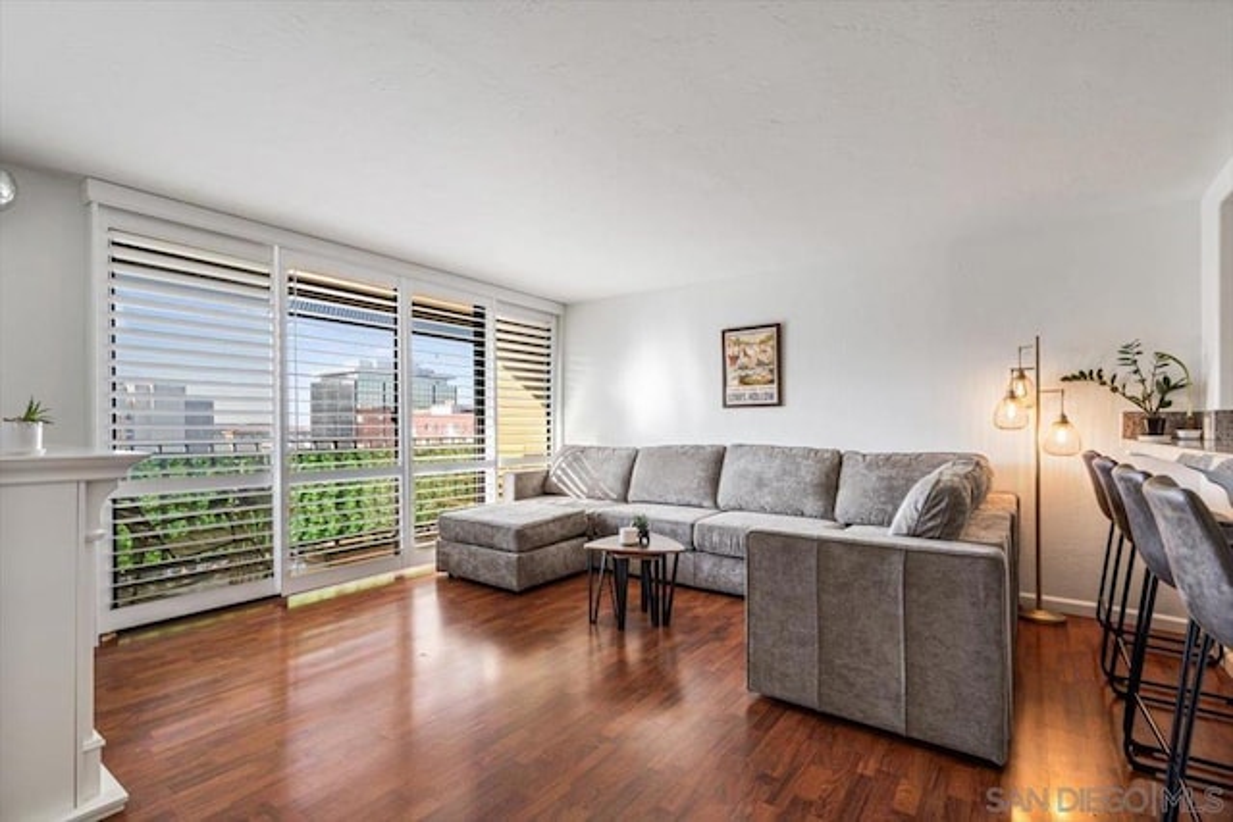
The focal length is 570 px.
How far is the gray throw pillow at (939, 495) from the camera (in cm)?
215.0
